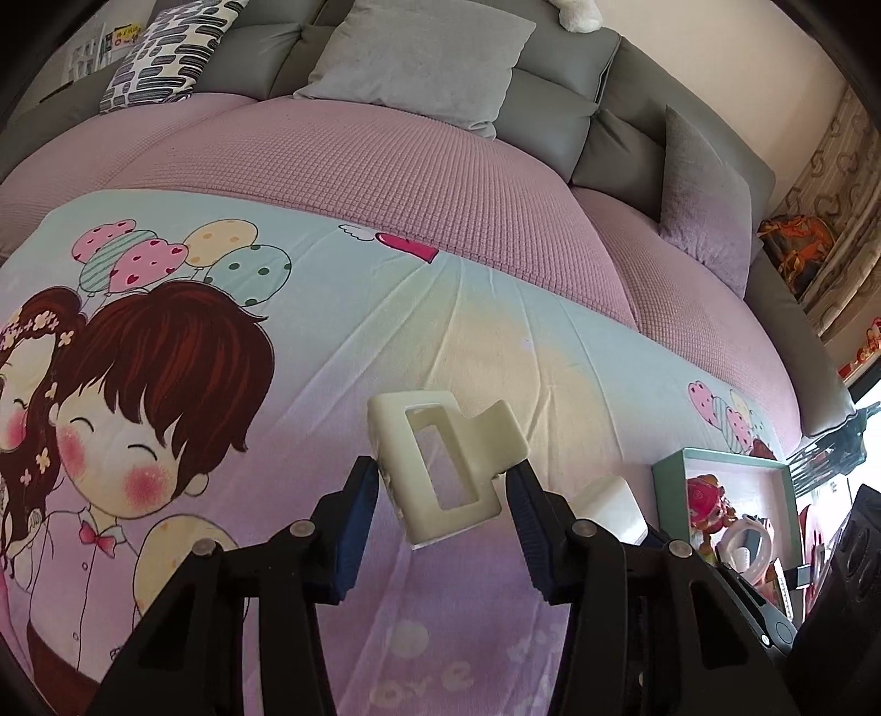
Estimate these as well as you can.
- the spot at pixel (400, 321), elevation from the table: 0.0 inches.
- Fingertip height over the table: 1.2 inches.
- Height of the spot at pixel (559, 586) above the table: 3.4 inches.
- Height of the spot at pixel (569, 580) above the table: 3.5 inches.
